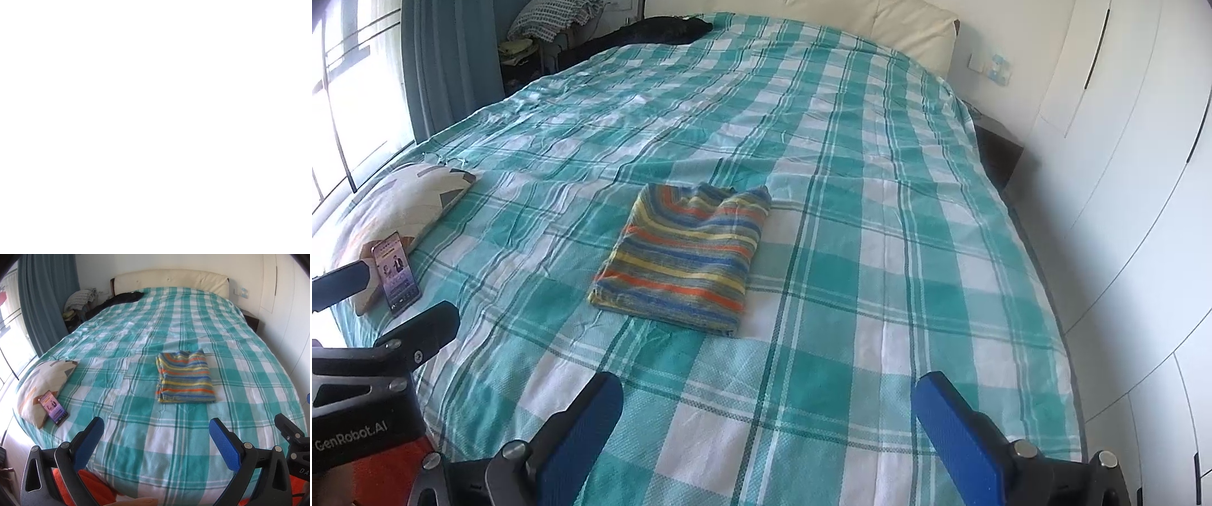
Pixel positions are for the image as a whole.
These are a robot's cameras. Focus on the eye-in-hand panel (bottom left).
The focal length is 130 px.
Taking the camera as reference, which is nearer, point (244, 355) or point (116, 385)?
point (116, 385)

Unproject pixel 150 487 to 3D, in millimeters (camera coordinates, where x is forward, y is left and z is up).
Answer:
(231, 13, -275)

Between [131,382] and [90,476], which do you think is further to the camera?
[131,382]

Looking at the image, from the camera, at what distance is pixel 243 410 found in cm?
33.0

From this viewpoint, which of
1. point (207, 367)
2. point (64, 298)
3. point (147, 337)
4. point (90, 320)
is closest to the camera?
point (207, 367)

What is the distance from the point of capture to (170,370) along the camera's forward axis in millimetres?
459

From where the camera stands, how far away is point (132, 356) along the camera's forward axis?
0.556 m

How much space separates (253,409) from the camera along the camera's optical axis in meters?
0.325

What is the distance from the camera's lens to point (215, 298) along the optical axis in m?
1.169

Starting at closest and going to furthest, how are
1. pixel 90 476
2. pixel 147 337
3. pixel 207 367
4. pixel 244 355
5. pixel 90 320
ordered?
pixel 90 476 → pixel 207 367 → pixel 244 355 → pixel 147 337 → pixel 90 320

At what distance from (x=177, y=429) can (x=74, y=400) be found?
39.7cm

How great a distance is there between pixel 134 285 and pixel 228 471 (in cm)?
202.0

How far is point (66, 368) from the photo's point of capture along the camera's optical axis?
0.501 m

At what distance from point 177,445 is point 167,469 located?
2.68 inches

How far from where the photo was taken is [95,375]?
50.0 centimetres

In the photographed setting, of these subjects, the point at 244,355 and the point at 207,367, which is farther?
the point at 244,355

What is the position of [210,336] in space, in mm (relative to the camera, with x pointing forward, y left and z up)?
(653, -321, 255)

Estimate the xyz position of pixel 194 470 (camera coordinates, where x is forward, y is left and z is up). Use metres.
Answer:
(0.238, -0.096, -0.223)

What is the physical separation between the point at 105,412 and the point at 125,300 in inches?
58.54

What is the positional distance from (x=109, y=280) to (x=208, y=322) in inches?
71.17

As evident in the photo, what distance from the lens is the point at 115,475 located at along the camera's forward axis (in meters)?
0.250

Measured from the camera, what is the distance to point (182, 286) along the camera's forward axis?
49.49 inches

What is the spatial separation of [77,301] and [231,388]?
91.64 inches
